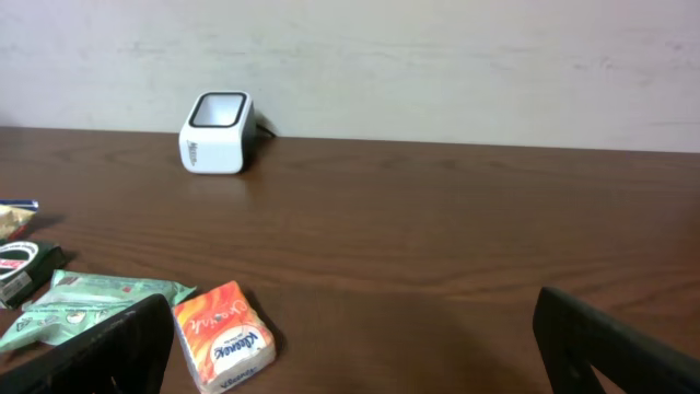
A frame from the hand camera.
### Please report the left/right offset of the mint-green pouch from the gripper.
Left: 0.205 meters.

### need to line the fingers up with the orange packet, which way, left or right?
Left.

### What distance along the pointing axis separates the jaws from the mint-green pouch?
0.144 meters.

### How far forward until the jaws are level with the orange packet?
0.104 meters.

